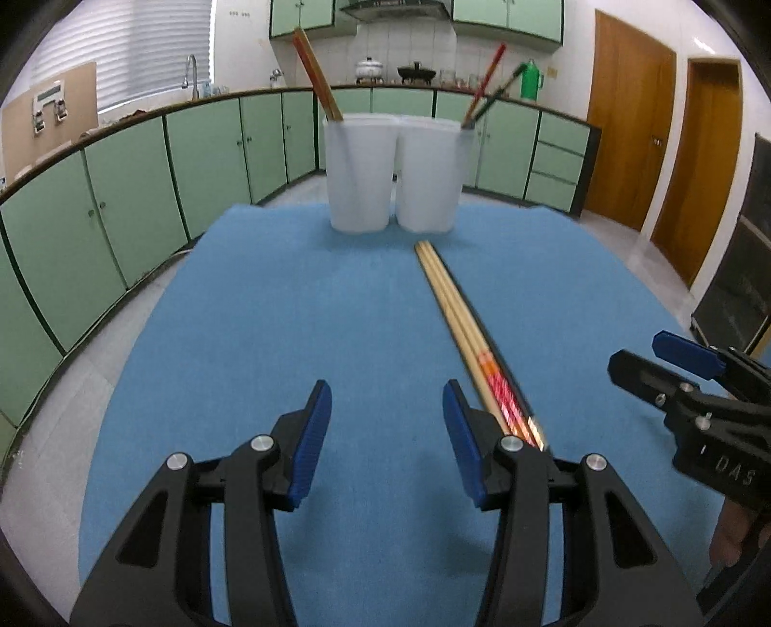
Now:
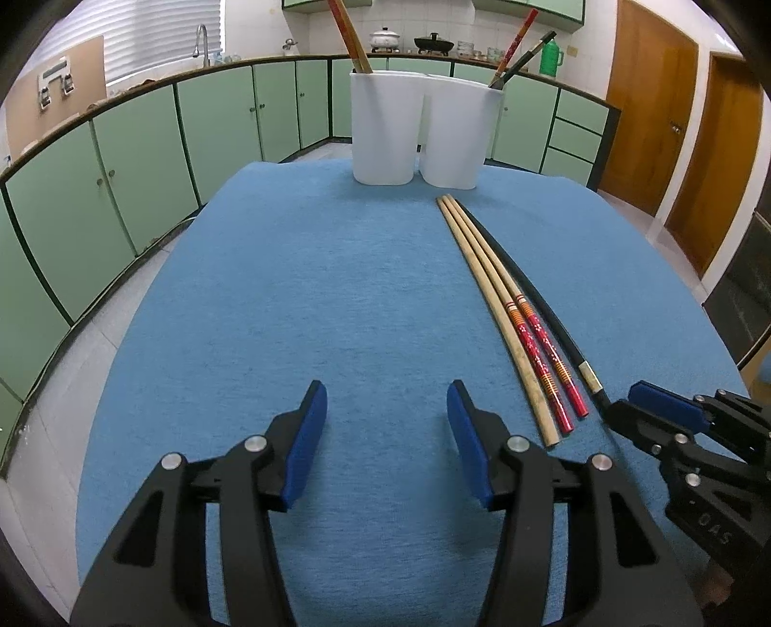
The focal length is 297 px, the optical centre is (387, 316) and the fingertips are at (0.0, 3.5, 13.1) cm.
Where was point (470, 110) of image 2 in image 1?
[442, 154]
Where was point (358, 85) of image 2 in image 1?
[331, 134]
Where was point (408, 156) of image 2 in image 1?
[383, 202]
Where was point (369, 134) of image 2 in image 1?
[344, 183]
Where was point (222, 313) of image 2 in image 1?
[215, 347]
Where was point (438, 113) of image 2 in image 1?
[411, 158]
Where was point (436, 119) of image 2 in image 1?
[409, 164]
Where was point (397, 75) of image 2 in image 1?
[369, 123]
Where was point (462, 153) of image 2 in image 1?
[437, 196]
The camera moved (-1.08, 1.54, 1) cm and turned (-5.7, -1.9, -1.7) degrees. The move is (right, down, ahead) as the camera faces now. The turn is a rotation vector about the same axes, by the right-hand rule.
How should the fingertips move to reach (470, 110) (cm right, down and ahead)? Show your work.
Same point in image 1: (442, 154)
Lens distortion: too large to triangulate
Depth ~ 22.5 cm
Right of the camera ~ 7.8 cm
Down from the camera ~ -19.5 cm
From the fingertips = (right, down, depth) - fingertips = (7.8, -19.5, 22.5) - (0.0, 3.5, 13.1) = (7.8, -23.0, 9.4) cm
Between the fingers? no
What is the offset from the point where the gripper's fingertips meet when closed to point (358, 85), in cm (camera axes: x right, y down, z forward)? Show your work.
Same point in image 1: (331, 134)
Lens distortion: too large to triangulate
Depth ~ 20.4 cm
Right of the camera ~ -2.6 cm
Down from the camera ~ -20.5 cm
From the fingertips = (right, down, depth) - fingertips = (-2.6, -20.5, 20.4) - (0.0, 3.5, 13.1) = (-2.6, -24.0, 7.3) cm
Between the fingers? no
